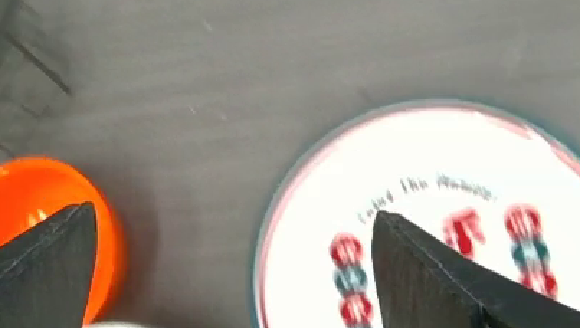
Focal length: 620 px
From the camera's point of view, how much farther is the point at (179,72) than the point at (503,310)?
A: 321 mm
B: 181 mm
A
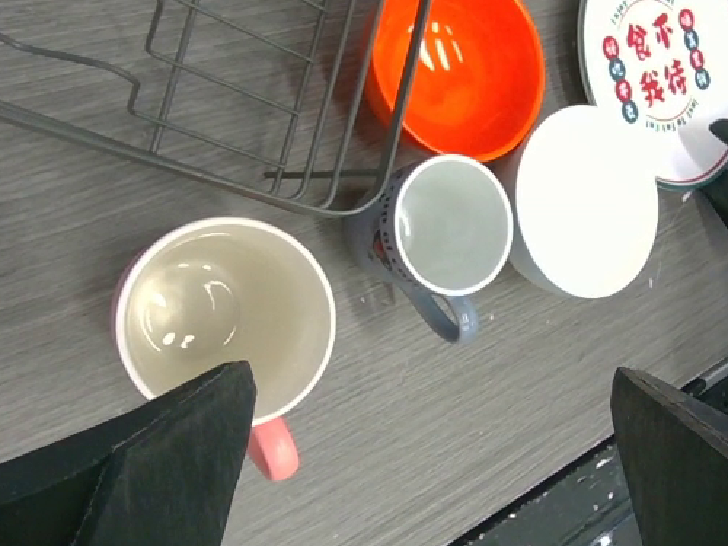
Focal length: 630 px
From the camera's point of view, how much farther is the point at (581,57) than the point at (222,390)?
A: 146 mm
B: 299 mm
B
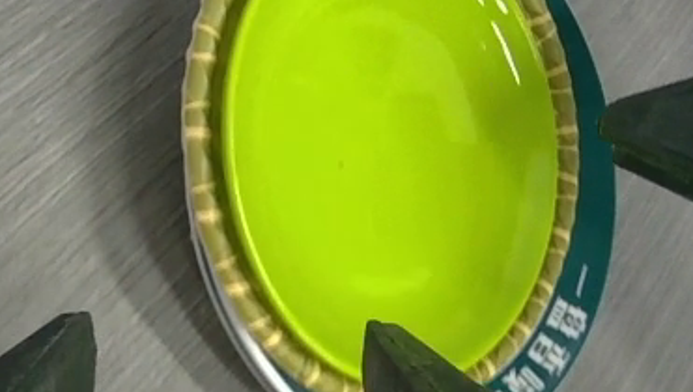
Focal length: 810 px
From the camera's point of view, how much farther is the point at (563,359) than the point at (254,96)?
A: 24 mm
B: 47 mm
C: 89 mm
C
